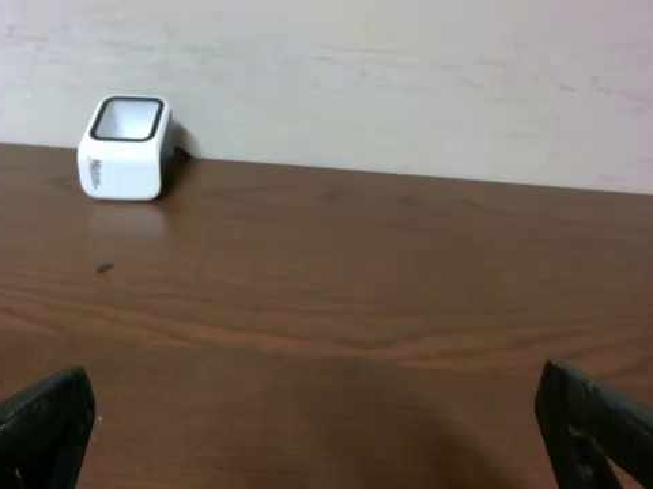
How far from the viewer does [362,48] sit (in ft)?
1.734

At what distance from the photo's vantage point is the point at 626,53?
526mm

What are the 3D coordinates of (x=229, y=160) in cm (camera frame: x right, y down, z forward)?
(-13.4, -11.5, 60.1)

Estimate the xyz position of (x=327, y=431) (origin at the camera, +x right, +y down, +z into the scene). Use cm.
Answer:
(0.0, 11.3, 26.7)

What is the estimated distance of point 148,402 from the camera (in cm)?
27.2

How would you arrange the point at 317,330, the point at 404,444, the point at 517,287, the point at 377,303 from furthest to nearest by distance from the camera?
the point at 517,287 > the point at 377,303 > the point at 317,330 > the point at 404,444

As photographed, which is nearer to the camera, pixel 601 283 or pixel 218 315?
pixel 218 315

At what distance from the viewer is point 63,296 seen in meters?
0.345

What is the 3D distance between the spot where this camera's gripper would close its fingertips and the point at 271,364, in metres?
0.220

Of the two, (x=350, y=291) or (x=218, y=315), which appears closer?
(x=218, y=315)

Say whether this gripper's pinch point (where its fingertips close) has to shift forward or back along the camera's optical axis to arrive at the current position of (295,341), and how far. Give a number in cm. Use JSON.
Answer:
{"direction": "forward", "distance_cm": 23.3}

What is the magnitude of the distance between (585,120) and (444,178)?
0.604ft

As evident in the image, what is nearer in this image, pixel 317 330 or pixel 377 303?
pixel 317 330

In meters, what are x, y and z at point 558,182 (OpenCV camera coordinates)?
(0.314, -0.084, 0.611)

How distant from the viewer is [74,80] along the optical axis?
55.5cm

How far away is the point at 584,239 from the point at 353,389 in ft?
1.146

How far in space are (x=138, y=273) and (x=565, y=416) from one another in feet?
1.191

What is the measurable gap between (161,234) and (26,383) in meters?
0.192

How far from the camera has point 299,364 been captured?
30.9 centimetres

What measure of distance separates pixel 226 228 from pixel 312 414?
0.236 m

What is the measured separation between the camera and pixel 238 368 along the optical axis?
11.82 inches

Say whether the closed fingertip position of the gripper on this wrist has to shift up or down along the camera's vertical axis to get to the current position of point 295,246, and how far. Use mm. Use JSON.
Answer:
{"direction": "up", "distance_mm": 32}

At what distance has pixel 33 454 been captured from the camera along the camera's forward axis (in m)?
0.078

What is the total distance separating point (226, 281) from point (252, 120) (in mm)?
278

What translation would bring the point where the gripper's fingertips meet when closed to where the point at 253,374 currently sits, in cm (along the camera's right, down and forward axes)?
(-4.5, 5.4, 20.3)

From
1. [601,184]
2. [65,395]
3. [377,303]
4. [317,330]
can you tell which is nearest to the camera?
[65,395]

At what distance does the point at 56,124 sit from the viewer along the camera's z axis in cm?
58.6
